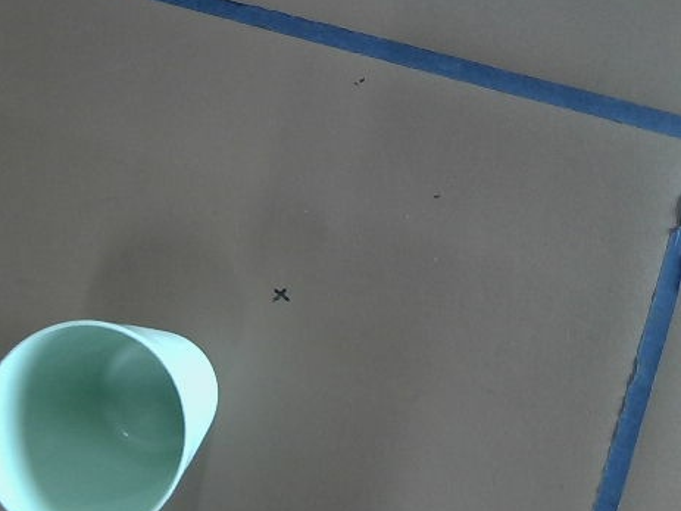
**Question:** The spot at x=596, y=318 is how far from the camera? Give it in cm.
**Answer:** 30.6 centimeters

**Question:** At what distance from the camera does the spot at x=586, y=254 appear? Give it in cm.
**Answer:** 30.7 centimeters

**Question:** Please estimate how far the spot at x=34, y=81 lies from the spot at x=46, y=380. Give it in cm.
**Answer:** 14.9 centimeters

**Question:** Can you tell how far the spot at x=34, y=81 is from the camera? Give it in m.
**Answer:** 0.327 meters

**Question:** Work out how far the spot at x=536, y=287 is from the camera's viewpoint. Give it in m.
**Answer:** 0.308 meters

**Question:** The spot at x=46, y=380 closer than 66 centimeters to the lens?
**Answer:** yes

